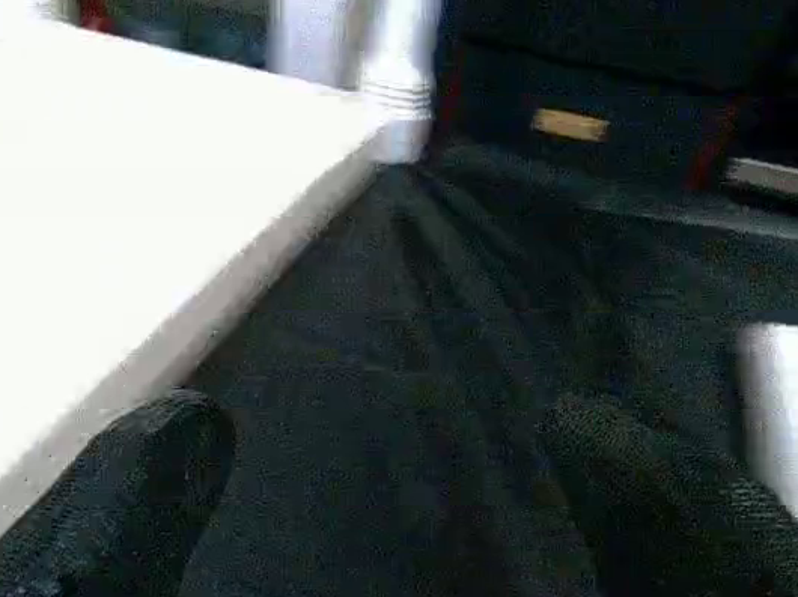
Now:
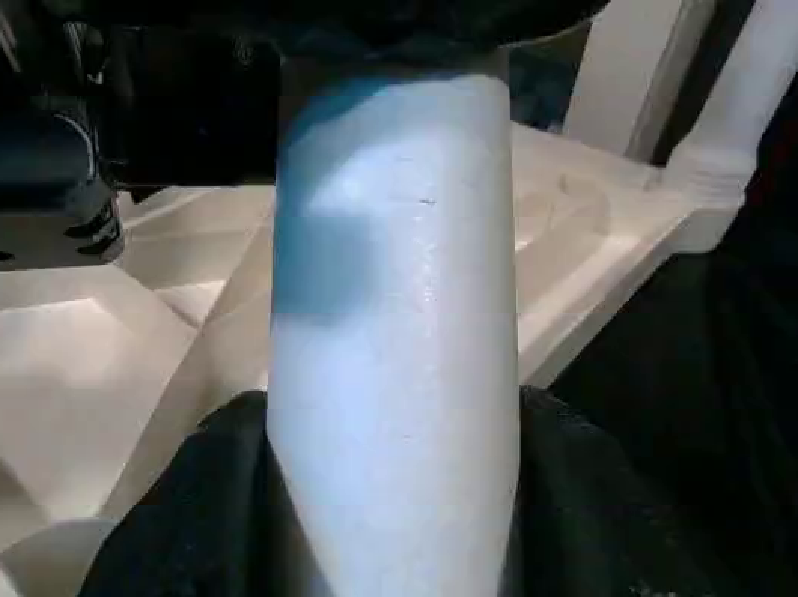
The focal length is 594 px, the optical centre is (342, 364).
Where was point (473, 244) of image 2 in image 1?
out of view
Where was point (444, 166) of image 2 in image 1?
out of view
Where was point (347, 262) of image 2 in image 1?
out of view
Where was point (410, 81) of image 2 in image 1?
out of view
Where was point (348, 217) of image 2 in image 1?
out of view
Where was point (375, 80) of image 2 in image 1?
out of view
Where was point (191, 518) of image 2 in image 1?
on the gripper
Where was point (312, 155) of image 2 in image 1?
out of view
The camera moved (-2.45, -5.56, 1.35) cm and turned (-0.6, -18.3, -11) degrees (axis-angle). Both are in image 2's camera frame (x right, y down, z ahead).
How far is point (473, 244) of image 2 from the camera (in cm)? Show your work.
In image 1: out of view, so can't triangulate
Depth by eye ≈ 8.6 cm
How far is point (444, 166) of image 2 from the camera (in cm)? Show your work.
In image 1: out of view, so can't triangulate
Depth by eye ≈ 8.6 cm
